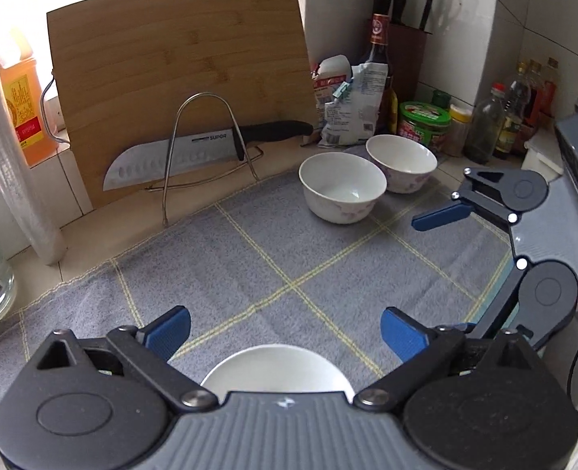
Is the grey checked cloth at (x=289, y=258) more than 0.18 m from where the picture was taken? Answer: Yes
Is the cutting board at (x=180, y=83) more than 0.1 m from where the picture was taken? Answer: Yes
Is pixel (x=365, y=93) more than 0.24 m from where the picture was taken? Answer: Yes
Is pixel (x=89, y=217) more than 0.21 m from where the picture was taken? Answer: Yes
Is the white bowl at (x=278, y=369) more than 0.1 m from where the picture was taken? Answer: Yes
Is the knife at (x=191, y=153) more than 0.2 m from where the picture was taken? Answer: Yes
